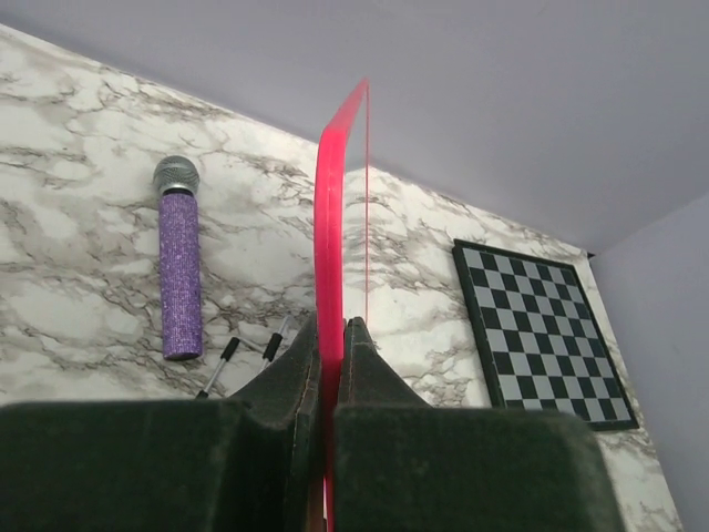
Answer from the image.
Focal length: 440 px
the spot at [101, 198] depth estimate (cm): 48
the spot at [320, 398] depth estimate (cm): 9
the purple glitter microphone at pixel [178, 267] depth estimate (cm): 45
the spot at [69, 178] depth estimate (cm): 47
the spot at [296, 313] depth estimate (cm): 53
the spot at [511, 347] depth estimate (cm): 66
